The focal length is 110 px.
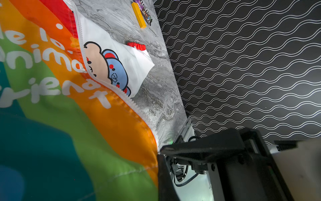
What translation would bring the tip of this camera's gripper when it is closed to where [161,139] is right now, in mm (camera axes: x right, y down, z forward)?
(12, 109, 340)

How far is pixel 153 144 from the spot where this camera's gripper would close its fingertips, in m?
0.012

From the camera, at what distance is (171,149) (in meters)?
0.118

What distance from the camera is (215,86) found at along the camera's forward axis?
2.021 feet

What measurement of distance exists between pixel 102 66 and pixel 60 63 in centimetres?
12.0

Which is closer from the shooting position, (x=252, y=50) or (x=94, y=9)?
(x=94, y=9)

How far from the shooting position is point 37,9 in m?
0.154

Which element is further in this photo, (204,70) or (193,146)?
(204,70)

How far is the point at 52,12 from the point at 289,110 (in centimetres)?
80.3

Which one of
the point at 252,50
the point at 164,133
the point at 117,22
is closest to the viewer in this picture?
the point at 117,22

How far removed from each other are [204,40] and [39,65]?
660 millimetres

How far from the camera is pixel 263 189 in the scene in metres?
0.087

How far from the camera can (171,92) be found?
0.590m

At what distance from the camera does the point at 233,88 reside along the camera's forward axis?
57.4cm

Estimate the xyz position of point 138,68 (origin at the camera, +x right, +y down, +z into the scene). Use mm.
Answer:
(-63, -79, 366)

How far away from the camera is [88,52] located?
0.240 metres

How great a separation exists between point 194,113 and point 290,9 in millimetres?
578

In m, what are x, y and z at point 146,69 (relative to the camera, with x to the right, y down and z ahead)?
(-0.046, -0.088, 0.418)

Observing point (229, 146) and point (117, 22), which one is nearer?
point (229, 146)

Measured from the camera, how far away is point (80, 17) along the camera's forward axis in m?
0.225

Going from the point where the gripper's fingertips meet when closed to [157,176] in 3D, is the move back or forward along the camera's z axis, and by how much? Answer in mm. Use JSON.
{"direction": "back", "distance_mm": 25}

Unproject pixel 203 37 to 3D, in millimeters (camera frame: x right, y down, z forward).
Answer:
(246, -289, 602)

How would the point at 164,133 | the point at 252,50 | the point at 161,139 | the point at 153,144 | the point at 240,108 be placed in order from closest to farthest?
the point at 153,144 < the point at 161,139 < the point at 164,133 < the point at 252,50 < the point at 240,108

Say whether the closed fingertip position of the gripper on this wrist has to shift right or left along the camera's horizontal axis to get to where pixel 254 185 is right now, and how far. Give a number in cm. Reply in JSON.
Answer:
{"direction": "right", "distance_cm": 8.1}

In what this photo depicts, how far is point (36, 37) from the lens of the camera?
13.8 centimetres

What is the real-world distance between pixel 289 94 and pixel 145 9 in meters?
0.713

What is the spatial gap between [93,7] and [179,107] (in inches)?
21.21
